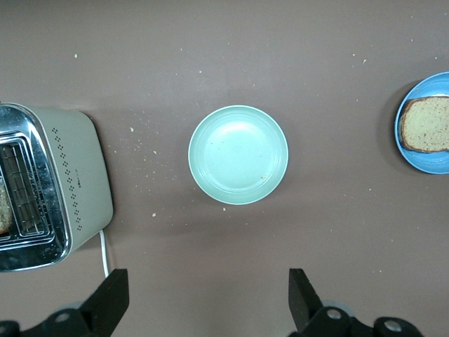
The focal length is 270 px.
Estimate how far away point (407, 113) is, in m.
0.53
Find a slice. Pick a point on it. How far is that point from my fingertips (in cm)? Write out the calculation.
Where the fingertips would meet: pixel (209, 274), depth ≈ 16.4 cm
Slice: pixel (424, 117), depth ≈ 52.8 cm
Forward = object depth - fingertip depth = 52.8 - 16.4 = 36.4 cm
Right of the fingertips ≈ 39.8 cm
Down from the fingertips ≈ -16.8 cm
Total distance = sqrt(forward^2 + right^2 + down^2) = sqrt(36.4^2 + 39.8^2 + (-16.8)^2) = 56.5 cm
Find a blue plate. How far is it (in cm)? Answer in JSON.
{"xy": [436, 86], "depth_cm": 53.1}
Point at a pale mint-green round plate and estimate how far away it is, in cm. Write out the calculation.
Pixel: (237, 147)
Edges: (238, 105), (238, 204)
Apparent size = 204 - 105 = 99 px
Physical size ≈ 19.9 cm
Distance from the camera = focal length * physical size / apparent size = 270 * 19.9 / 99 = 54.3 cm
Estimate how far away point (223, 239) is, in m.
0.59
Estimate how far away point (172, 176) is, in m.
0.57
